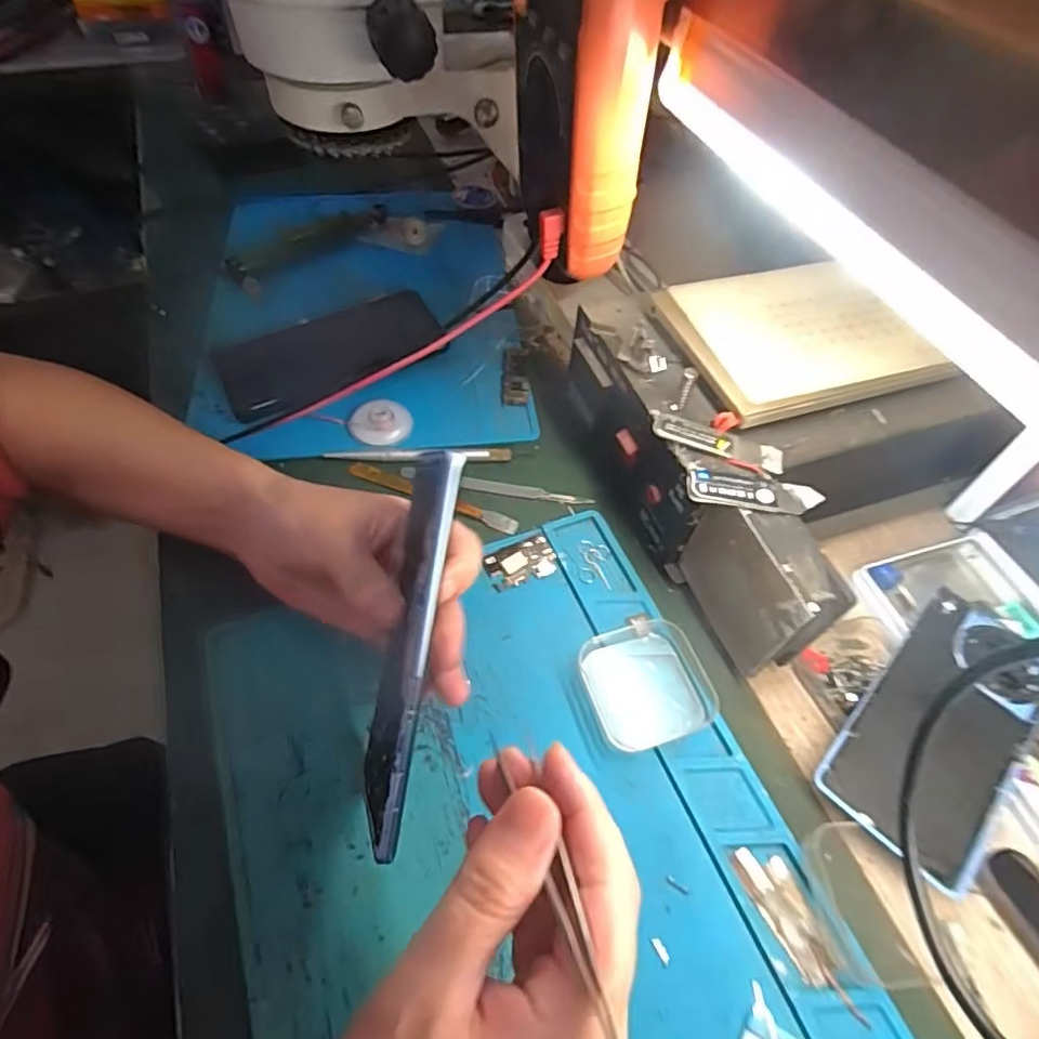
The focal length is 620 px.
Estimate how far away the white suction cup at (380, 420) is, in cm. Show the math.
Endpoints: (346, 424), (413, 424)
True size ≈ 4.9 cm
Size in the image = 413 − 346 = 67 px
Depth = focal length × true size ÷ size in the image = 620 × 4.9 ÷ 67 = 45.3 cm
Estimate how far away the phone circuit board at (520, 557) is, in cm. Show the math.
Endpoints: (488, 578), (553, 549)
True size ≈ 4.4 cm
Size in the image = √((553 − 488)² + (578 − 549)²) = 71 px
Depth = focal length × true size ÷ size in the image = 620 × 4.4 ÷ 71 = 38.4 cm
